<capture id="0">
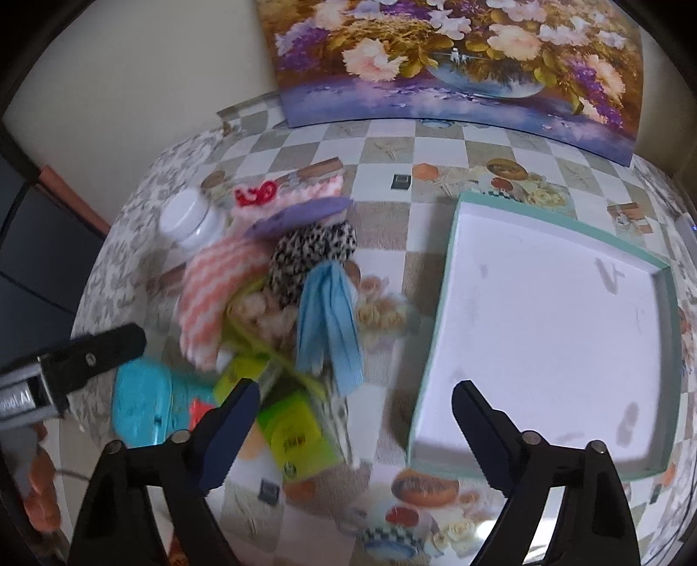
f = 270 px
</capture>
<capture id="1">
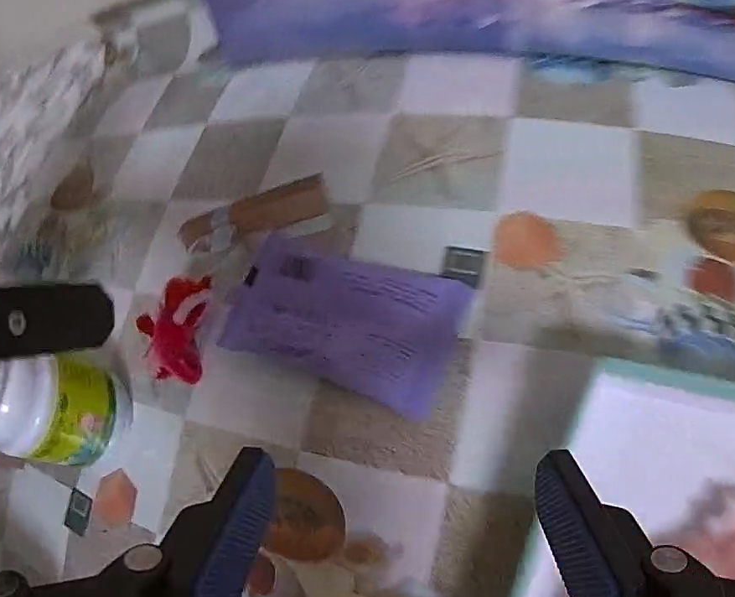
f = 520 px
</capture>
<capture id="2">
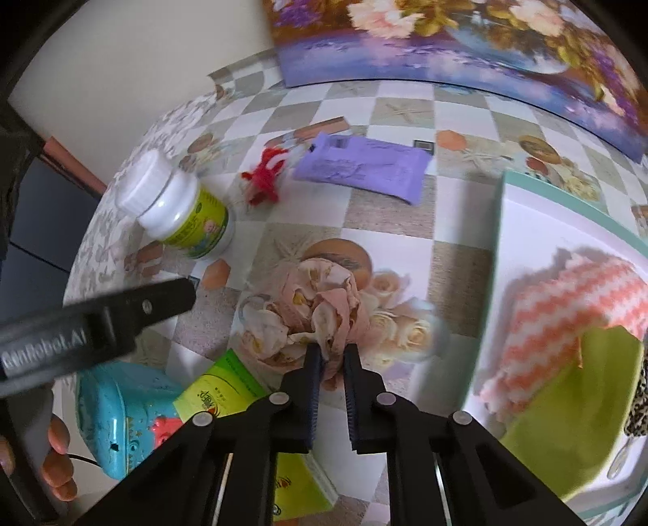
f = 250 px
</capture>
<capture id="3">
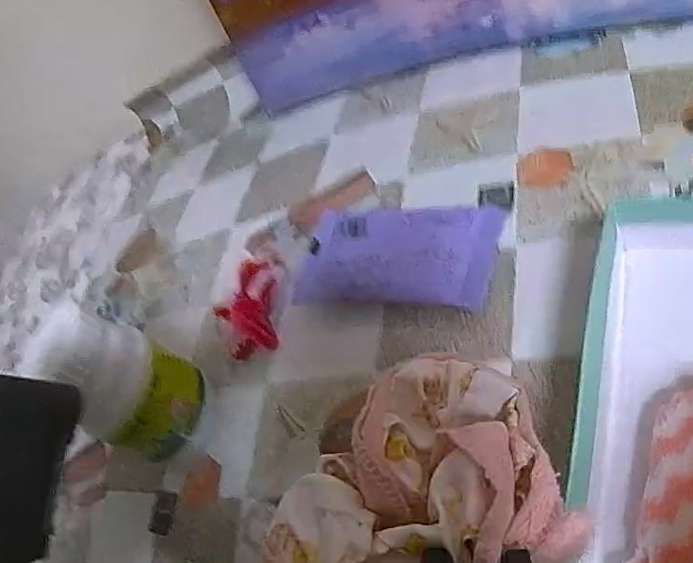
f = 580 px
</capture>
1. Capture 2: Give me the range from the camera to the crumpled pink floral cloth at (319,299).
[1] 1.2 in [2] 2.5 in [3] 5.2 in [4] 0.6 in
[3]
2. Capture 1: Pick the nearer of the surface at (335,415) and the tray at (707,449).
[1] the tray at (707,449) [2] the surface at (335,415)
[1]
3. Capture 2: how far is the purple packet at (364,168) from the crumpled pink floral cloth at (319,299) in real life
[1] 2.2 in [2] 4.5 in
[2]
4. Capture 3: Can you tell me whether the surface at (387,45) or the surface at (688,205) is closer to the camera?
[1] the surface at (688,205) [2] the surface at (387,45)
[1]
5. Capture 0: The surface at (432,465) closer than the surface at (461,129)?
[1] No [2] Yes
[2]
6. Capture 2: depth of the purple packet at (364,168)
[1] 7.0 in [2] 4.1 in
[1]
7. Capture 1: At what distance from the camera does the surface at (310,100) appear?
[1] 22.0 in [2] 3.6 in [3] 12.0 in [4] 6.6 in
[3]
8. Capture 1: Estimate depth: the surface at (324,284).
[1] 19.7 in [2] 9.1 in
[2]
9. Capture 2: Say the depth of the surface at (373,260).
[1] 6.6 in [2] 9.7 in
[1]
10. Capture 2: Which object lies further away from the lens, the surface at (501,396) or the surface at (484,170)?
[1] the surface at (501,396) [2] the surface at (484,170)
[2]
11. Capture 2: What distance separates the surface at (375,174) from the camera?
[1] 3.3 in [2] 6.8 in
[2]
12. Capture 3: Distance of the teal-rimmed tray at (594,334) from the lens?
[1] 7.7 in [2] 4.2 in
[1]
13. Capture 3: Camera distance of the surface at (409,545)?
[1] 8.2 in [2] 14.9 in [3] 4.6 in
[3]
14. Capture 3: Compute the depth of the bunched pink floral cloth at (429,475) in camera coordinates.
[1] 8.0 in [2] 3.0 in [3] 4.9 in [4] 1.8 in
[3]
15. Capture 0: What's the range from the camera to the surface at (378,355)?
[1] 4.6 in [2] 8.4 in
[2]
